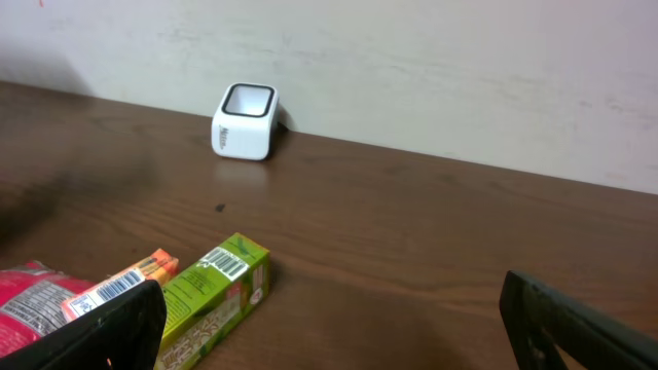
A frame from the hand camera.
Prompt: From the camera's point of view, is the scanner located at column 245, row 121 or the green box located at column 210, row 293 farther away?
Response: the scanner

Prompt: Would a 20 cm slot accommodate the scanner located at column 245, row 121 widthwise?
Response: yes

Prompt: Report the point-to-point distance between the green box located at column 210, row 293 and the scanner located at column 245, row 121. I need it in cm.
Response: approx. 30.5 cm

